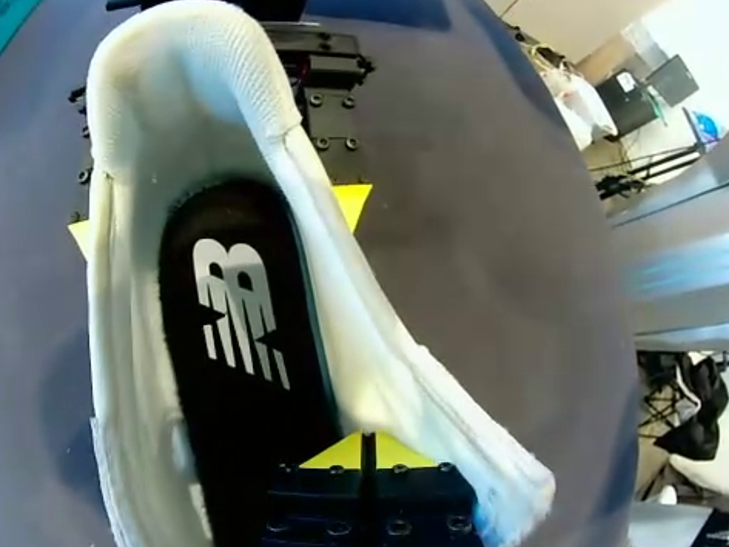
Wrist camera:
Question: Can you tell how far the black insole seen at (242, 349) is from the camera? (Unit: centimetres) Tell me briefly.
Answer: The black insole seen at (242, 349) has a depth from the camera of 11.0 centimetres.

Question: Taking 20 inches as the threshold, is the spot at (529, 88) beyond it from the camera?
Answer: No

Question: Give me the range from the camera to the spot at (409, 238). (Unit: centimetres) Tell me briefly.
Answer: Seen from the camera, the spot at (409, 238) lies at a depth of 18.2 centimetres.

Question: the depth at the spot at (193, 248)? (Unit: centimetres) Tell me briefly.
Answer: Along the camera's viewing axis, the spot at (193, 248) is 11.0 centimetres out.

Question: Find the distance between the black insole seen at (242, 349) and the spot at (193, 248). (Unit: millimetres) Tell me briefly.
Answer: From the black insole seen at (242, 349) to the spot at (193, 248) it is 42 millimetres.

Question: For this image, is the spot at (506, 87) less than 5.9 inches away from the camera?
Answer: No

